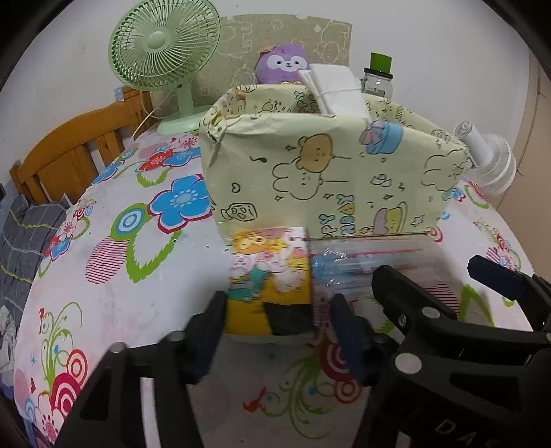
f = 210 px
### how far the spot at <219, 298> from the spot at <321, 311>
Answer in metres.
It's about 0.065 metres.

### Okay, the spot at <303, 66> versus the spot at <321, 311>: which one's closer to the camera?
The spot at <321, 311> is nearer.

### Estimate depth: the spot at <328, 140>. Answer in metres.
0.099 metres or so.

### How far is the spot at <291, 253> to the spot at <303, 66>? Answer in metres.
My estimate is 0.467 metres.

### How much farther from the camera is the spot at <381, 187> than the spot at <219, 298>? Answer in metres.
By about 0.023 metres.

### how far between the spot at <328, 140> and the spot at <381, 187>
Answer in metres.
About 0.053 metres, straight-line.

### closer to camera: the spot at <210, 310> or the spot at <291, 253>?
The spot at <210, 310>, it seems.

